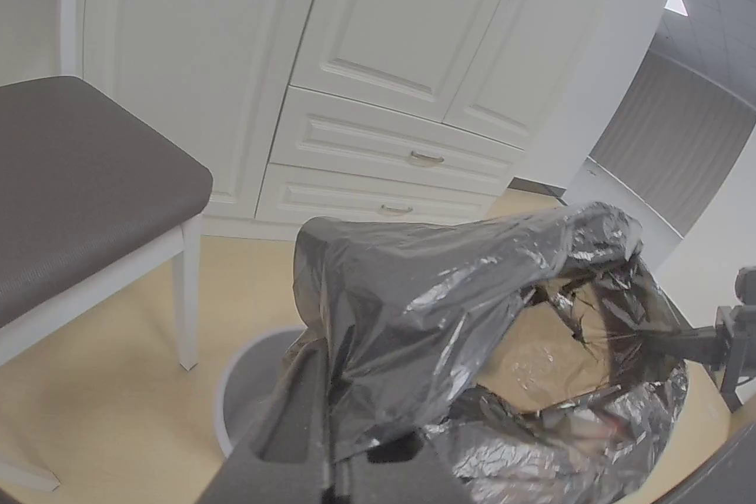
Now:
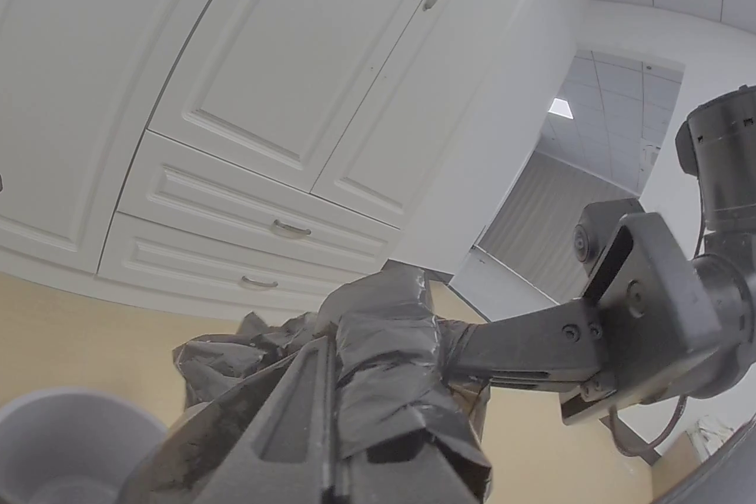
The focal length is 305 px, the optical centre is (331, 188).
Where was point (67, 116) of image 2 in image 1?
[212, 87]
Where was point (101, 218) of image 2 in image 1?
[255, 170]
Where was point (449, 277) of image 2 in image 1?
[562, 192]
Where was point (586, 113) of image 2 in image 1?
[702, 11]
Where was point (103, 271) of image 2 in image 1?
[259, 216]
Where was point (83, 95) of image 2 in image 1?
[223, 65]
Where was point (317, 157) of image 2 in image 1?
[448, 87]
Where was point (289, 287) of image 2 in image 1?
[423, 210]
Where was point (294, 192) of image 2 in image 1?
[428, 123]
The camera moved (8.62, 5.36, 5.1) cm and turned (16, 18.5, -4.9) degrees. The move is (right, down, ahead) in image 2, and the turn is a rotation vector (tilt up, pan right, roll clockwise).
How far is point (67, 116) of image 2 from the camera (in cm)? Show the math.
In image 1: (212, 87)
Lens distortion: too large to triangulate
Estimated depth ≈ 43.3 cm
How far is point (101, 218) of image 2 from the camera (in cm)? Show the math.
In image 1: (255, 170)
Lens distortion: too large to triangulate
Estimated depth ≈ 53.4 cm
